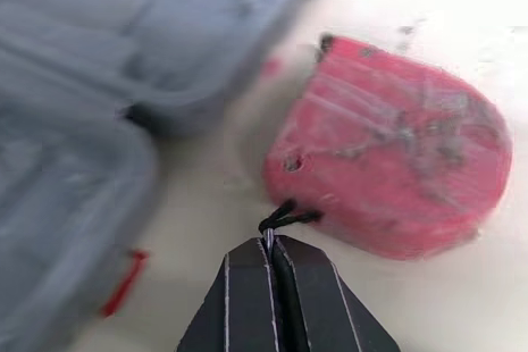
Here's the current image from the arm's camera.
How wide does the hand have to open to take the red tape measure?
5.2 centimetres
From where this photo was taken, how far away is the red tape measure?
10.2 centimetres
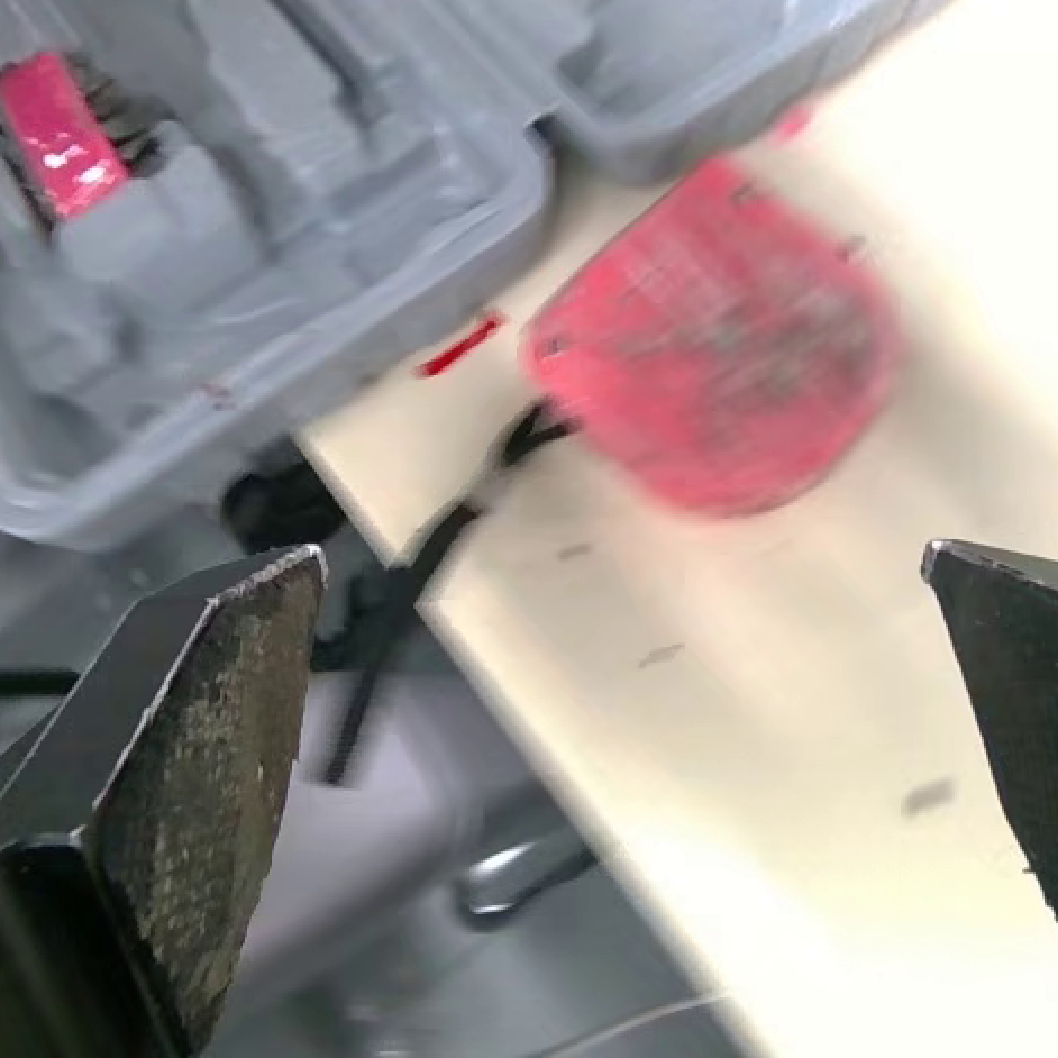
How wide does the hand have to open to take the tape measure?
5.8 centimetres
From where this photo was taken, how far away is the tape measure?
15.5 centimetres
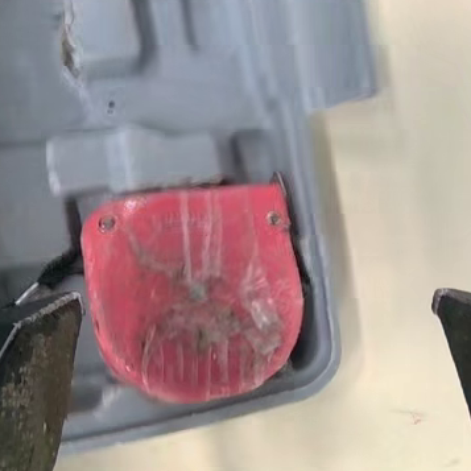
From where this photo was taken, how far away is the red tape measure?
13.9 centimetres
